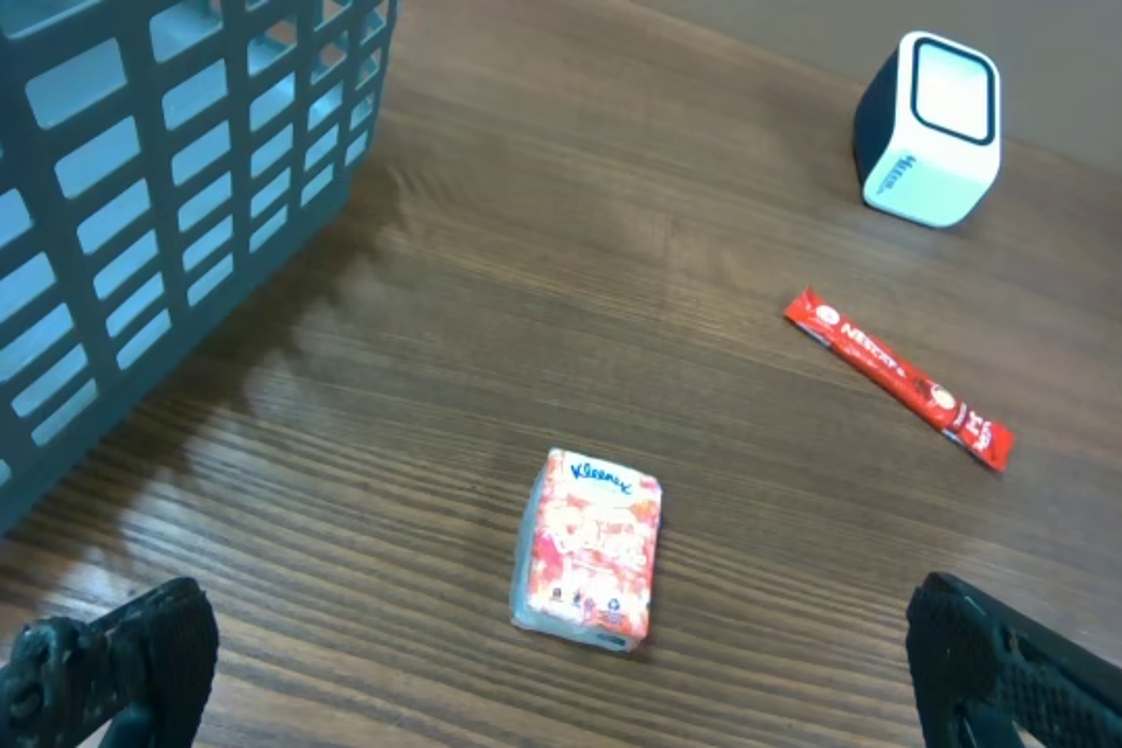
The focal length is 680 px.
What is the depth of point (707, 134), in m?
0.51
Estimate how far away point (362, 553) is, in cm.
27.7
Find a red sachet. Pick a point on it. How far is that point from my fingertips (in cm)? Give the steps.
Where the fingertips would meet: at (558, 614), depth ≈ 9.5 cm
Red sachet: at (981, 435), depth ≈ 40.0 cm
Forward = object depth - fingertip depth = 40.0 - 9.5 = 30.5 cm
Right of the fingertips ≈ 25.0 cm
Down from the fingertips ≈ 0.2 cm
Distance = √(forward² + right² + down²) = √(30.5² + 25.0² + 0.2²) = 39.4 cm
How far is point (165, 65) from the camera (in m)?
0.18
